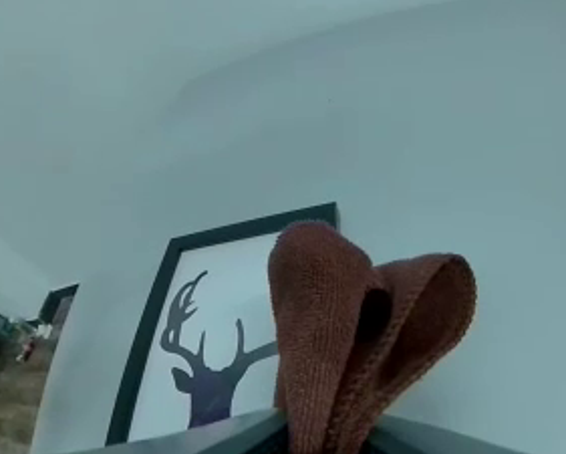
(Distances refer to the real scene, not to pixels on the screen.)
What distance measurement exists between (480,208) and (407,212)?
0.156 ft

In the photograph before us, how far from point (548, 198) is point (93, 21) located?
1.002m

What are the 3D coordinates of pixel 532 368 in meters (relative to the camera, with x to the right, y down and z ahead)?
(0.113, 0.063, 0.102)

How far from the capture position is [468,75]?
28.8 centimetres

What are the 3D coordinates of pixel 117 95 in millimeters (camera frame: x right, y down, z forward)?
(-485, -386, 828)

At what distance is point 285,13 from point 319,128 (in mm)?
557

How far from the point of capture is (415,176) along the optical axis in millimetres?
210

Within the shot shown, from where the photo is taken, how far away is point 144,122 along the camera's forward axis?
888mm

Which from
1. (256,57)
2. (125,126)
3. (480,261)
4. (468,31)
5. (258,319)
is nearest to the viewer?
(480,261)

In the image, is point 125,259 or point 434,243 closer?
point 434,243

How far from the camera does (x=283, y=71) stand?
0.500m

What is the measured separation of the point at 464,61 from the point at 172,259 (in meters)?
0.394

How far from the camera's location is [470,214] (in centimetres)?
17.0

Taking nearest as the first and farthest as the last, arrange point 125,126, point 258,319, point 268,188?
point 258,319
point 268,188
point 125,126

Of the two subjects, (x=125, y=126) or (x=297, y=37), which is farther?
(x=125, y=126)

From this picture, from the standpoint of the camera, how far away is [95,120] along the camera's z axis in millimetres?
880

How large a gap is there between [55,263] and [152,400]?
1707 millimetres

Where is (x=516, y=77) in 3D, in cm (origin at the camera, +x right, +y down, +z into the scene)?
(24.4, -16.9, 25.8)

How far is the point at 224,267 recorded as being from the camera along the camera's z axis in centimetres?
22.2

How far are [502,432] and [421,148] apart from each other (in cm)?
20.7

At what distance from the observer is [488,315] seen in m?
0.127

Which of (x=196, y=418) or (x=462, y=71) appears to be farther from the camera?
(x=462, y=71)

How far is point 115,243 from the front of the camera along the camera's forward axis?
32.5cm
